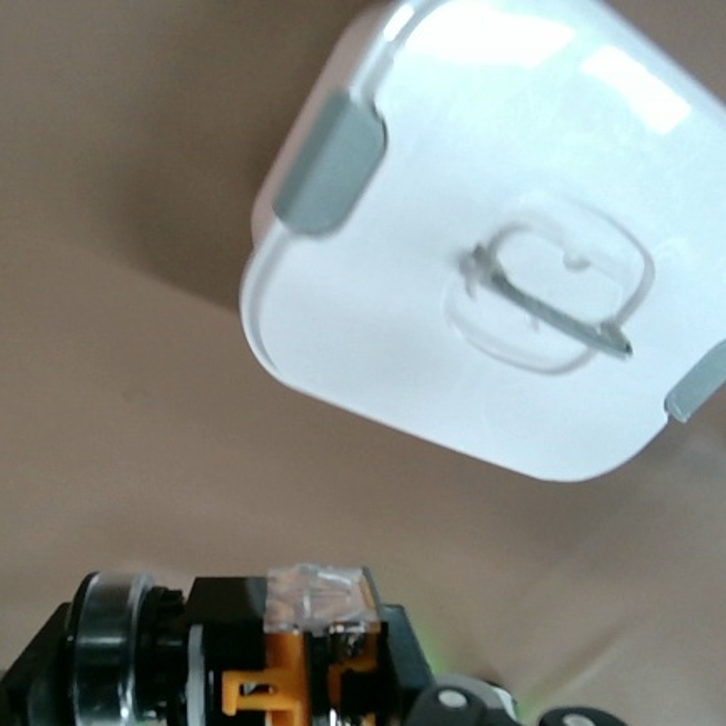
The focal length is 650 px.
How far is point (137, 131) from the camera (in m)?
0.427
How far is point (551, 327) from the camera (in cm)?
39.3
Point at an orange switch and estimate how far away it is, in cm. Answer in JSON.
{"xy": [276, 683], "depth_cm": 12.2}
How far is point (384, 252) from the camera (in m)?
0.341
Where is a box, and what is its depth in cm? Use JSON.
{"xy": [516, 249], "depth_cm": 35.6}
